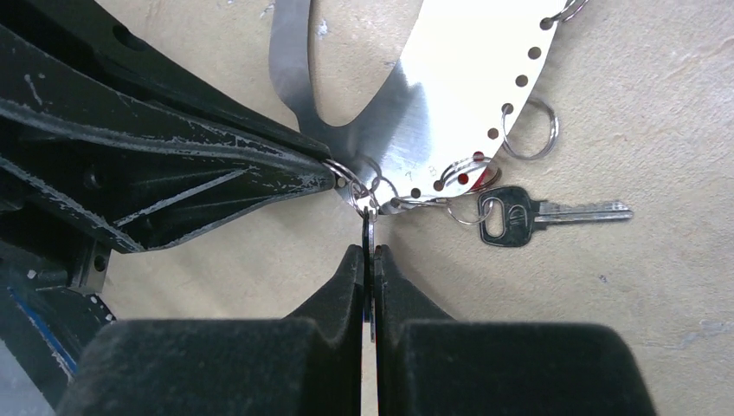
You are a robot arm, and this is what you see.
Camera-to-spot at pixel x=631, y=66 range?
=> roughly 0.12 m
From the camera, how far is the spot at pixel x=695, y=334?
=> roughly 0.13 m
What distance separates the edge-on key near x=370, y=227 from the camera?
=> roughly 0.14 m
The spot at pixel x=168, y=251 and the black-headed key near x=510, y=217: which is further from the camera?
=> the spot at pixel x=168, y=251
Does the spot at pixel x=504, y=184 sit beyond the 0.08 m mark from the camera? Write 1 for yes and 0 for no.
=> 1
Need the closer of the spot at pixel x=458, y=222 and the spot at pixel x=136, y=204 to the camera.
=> the spot at pixel x=136, y=204
